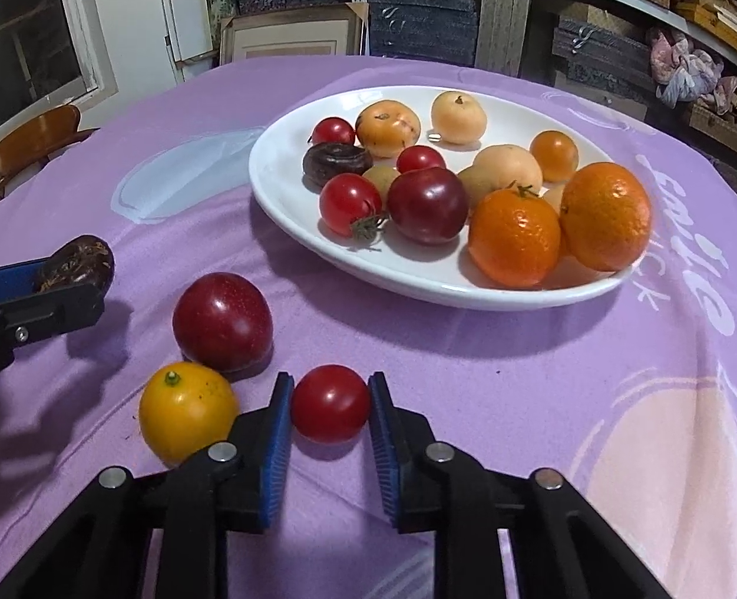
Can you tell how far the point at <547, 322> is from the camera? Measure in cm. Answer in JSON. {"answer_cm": 16.4}
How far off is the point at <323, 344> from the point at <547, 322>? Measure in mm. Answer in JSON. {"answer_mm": 109}
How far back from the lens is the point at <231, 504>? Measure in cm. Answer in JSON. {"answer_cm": 6.3}
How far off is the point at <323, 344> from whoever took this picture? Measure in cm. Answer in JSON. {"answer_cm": 15.6}
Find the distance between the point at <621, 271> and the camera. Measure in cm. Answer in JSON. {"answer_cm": 13.5}
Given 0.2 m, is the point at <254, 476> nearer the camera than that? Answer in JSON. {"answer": true}
